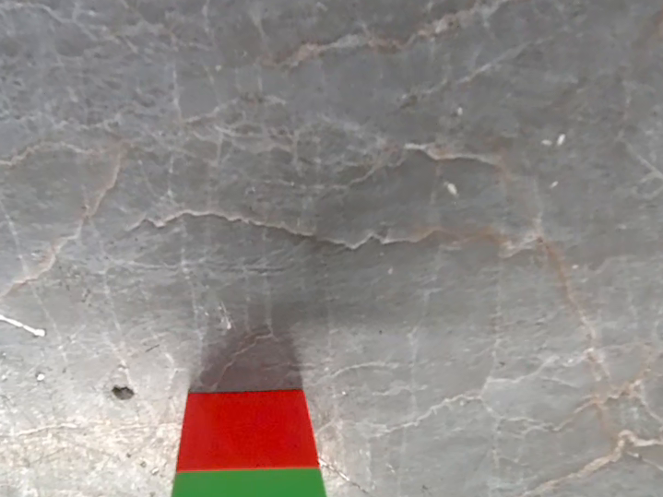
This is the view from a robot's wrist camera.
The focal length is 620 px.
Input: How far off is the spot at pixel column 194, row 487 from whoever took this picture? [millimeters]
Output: Roughly 122mm
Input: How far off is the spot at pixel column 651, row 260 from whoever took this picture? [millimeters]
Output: Roughly 174mm
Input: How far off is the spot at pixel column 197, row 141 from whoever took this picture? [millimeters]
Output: Roughly 151mm
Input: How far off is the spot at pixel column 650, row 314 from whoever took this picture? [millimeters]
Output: Roughly 178mm
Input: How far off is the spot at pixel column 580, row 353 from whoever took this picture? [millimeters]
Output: Roughly 177mm
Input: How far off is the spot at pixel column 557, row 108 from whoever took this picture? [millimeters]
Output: Roughly 162mm
